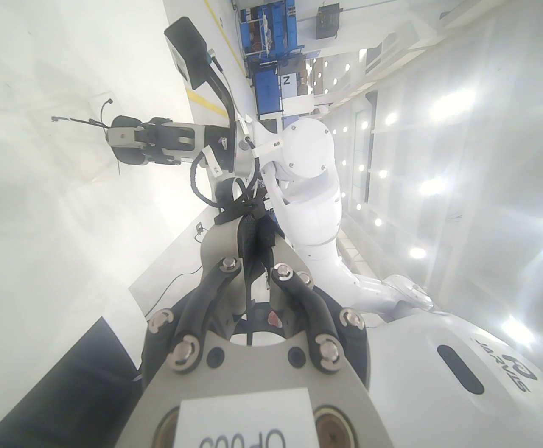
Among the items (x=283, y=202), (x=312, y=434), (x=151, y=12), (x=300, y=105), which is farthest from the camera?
(x=300, y=105)

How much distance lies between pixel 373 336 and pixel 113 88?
0.674 m

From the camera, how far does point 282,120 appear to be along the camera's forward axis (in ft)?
18.480

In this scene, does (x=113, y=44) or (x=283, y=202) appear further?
(x=113, y=44)

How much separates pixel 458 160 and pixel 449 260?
6.446ft

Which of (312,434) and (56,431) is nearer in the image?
(312,434)

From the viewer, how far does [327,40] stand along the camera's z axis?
4.243m

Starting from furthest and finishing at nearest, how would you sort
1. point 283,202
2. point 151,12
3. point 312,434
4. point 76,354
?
point 76,354 > point 151,12 > point 283,202 > point 312,434

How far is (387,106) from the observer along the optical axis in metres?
4.666

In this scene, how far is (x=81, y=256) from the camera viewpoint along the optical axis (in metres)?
0.251

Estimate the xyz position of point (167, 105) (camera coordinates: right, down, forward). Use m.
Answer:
(-0.233, -0.290, 0.469)

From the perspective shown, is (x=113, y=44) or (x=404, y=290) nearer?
(x=113, y=44)

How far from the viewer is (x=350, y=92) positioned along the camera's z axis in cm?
528.2

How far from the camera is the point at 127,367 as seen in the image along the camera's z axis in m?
0.616

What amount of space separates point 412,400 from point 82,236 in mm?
533

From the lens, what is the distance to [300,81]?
17.590ft

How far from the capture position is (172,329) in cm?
7.2

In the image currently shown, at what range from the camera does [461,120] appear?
341.1 centimetres

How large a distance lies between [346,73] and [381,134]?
2107 mm

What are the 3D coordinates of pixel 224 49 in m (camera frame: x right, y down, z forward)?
(-0.639, -2.990, 3.271)

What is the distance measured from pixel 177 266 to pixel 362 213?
566.4 centimetres

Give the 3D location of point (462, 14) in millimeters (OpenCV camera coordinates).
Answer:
(3437, -3559, 3227)

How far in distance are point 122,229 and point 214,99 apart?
2974 millimetres
